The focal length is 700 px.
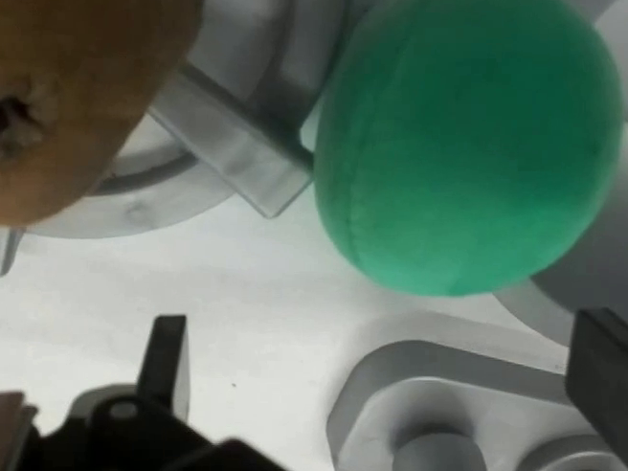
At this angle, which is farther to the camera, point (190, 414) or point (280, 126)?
point (190, 414)

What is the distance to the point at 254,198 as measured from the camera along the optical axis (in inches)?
6.45

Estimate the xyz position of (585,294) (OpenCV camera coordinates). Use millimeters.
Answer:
(79, 17, 212)

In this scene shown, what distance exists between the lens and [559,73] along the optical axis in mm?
135

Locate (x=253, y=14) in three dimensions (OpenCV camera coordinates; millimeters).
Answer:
(-15, -53, 171)

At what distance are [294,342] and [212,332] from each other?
27mm

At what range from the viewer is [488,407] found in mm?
220

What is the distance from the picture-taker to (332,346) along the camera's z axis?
0.23 meters

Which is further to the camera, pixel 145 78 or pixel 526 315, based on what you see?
pixel 526 315

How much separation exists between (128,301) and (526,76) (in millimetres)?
133

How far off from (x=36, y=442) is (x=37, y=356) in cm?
12.2

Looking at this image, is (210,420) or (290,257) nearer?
(290,257)

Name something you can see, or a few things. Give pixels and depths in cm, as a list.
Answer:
- round green plush toy (467, 131): 13.4 cm

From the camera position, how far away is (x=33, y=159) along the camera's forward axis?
11.0cm

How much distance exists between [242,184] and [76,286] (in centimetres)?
7.8

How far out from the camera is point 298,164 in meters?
0.16

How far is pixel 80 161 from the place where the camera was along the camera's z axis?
4.60 inches

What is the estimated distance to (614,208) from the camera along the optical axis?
214 millimetres
